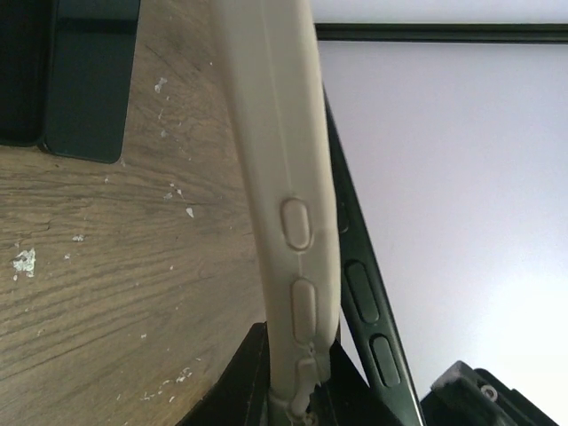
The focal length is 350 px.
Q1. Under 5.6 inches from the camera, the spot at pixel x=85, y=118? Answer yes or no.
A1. no

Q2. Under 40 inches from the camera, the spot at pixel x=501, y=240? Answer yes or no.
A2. yes

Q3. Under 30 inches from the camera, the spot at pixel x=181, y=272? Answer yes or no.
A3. yes

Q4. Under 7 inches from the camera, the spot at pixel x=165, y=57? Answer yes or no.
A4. no

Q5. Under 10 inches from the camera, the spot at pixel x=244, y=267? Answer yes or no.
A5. no

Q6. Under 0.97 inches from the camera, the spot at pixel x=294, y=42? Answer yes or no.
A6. no

